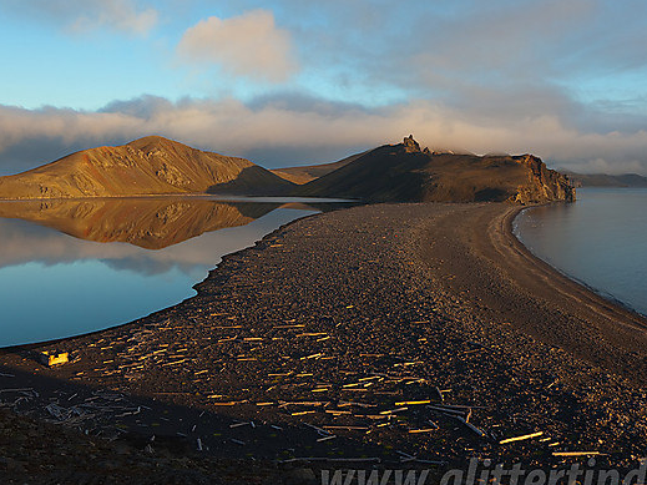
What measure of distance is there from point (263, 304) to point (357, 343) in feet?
22.0

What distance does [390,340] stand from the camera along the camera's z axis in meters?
17.4

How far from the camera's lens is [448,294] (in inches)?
964

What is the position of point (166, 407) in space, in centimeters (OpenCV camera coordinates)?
(-407, 429, 1261)

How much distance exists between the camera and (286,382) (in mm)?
13977

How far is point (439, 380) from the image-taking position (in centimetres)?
1391

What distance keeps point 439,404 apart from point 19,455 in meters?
9.21

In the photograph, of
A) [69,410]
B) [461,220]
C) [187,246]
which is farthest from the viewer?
[461,220]

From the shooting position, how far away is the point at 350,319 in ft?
65.3

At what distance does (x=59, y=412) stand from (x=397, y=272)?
20520mm

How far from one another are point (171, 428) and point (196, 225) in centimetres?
6422

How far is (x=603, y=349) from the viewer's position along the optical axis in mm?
17427

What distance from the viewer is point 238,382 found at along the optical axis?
1407 centimetres

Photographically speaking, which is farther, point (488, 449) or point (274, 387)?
point (274, 387)

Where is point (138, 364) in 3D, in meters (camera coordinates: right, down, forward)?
(-5.90, 3.91, 15.49)

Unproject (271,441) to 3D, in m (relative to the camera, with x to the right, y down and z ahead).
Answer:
(-1.13, 4.46, 10.74)

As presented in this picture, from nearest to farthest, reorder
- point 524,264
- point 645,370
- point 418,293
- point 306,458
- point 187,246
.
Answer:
point 306,458 < point 645,370 < point 418,293 < point 524,264 < point 187,246

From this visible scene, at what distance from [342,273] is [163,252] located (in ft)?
72.5

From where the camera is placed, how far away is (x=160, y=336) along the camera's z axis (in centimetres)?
1832

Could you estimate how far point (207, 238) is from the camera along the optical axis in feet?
181

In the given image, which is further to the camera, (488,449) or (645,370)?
(645,370)

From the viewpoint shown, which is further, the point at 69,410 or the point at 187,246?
the point at 187,246

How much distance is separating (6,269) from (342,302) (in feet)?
90.4
